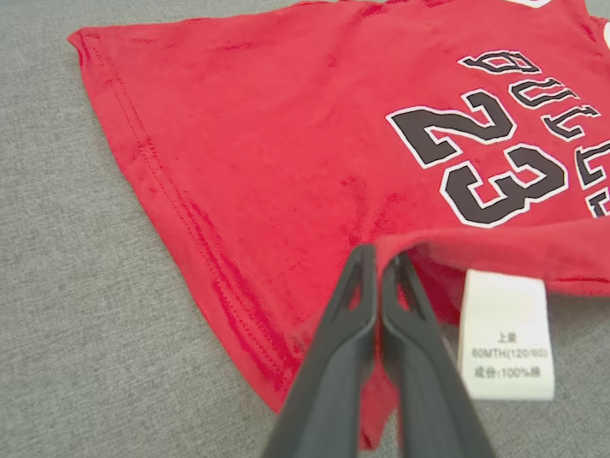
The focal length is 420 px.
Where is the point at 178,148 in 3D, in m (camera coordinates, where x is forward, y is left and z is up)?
(0.219, 0.062, 0.040)

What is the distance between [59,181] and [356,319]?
0.182 meters

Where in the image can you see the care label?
[506,335]

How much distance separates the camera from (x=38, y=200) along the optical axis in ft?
0.659

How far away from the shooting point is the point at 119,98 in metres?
0.234

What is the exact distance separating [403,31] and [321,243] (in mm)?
187

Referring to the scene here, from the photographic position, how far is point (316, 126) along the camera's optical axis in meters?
0.237

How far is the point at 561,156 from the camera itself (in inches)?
9.42

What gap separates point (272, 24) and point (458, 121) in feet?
0.445

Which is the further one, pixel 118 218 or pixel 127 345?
pixel 118 218

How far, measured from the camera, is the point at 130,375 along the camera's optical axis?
165 mm

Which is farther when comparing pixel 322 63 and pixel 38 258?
pixel 322 63

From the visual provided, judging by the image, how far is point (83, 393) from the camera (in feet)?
0.528

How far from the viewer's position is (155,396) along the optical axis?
0.531 feet

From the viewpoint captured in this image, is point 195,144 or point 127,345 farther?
point 195,144

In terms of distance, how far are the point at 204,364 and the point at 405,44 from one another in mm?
240

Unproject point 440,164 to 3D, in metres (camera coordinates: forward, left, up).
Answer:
(0.230, -0.077, 0.037)

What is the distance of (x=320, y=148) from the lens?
0.228 meters
